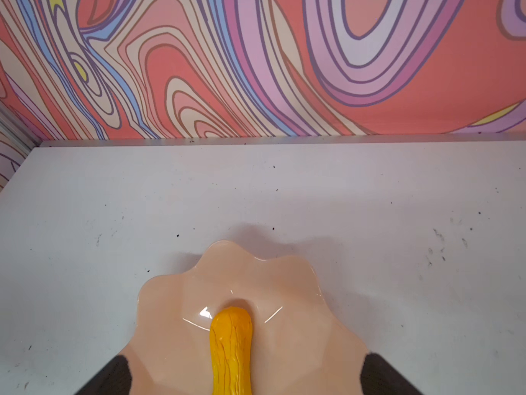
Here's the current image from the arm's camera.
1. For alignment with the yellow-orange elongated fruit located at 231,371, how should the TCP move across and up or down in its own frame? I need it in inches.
left 0.3 inches, then down 5.7 inches
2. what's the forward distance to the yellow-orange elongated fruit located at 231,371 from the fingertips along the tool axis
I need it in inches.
3.9 inches
